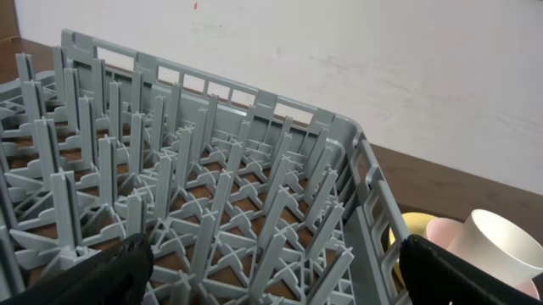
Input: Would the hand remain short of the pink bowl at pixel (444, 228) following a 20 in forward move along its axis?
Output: no
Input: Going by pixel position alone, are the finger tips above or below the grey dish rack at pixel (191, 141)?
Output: below
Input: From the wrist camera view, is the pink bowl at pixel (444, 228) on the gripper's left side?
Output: no
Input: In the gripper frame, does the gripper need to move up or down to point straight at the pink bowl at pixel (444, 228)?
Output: down
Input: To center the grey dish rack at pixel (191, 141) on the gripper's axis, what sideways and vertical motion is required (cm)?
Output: 8.8 cm to the left, then 4.7 cm down
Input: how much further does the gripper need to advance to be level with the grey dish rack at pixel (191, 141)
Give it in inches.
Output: 8.0 in
